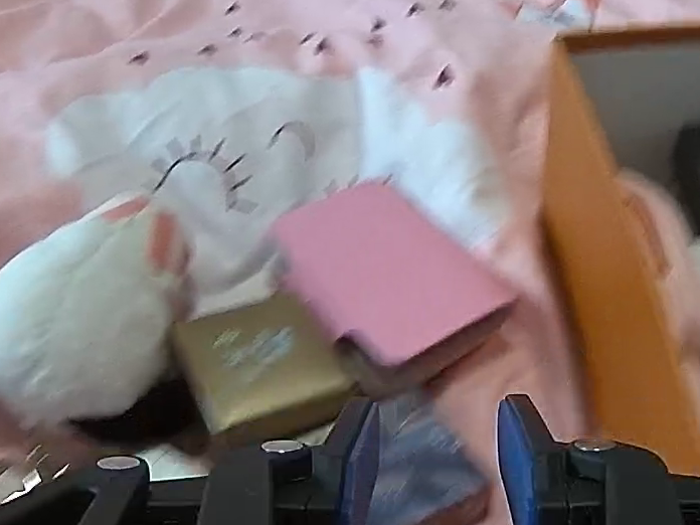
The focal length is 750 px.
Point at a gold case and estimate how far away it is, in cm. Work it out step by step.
Pixel: (256, 360)
Endpoints: (193, 393), (334, 349)
Size in pixels = √((334 − 193)² + (393 − 349)²) = 148 px
Actual size ≈ 5.9 cm
Distance from the camera = focal length × actual size ÷ size in pixels = 750 × 5.9 ÷ 148 = 29.9 cm
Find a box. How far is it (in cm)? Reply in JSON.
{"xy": [583, 209], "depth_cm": 30.8}
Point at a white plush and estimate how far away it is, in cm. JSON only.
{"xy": [70, 310], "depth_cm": 26.2}
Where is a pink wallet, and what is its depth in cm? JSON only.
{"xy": [387, 270], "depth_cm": 33.8}
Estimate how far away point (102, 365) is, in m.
0.264
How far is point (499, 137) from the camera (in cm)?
39.5
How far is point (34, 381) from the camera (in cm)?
25.3
